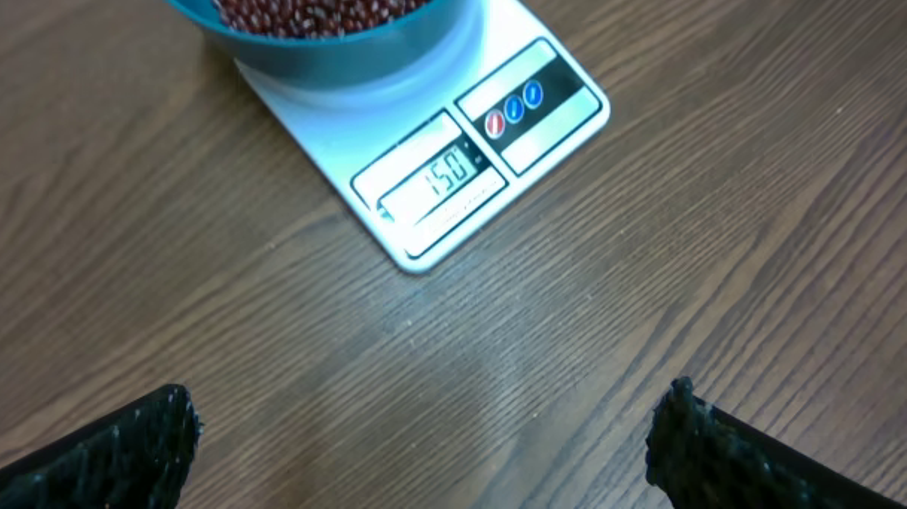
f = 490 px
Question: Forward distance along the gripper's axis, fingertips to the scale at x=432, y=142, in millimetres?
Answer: Around 189 mm

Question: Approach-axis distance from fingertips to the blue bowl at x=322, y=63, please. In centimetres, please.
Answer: Around 14.4 cm

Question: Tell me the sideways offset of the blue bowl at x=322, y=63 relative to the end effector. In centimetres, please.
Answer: Left by 4.6 cm

